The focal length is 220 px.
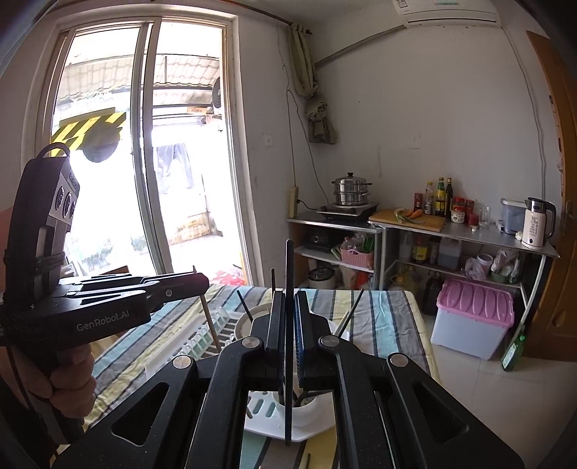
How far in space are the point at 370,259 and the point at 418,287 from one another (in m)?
0.530

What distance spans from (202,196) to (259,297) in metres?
2.925

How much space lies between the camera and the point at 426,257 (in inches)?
51.66

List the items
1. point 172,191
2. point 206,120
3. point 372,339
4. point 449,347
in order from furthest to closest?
point 206,120, point 172,191, point 449,347, point 372,339

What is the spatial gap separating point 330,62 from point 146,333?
7.178 feet

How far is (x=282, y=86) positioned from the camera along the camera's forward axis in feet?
4.556

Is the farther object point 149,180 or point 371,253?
point 371,253

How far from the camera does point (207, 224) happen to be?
11.478ft

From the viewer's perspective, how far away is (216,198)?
324.3 cm

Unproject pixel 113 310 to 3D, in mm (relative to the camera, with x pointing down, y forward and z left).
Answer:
(34, 83, 87)

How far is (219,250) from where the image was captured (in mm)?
2970

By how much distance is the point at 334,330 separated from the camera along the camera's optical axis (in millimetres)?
450

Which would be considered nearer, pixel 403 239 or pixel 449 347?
pixel 449 347

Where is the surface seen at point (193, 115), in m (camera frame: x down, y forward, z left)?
(-1.848, 2.662, 1.374)

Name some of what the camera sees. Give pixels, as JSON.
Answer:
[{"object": "black chopstick", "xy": [289, 325]}]

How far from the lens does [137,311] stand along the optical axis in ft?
0.313

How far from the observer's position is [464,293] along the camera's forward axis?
100.9cm

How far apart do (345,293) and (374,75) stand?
1666 millimetres
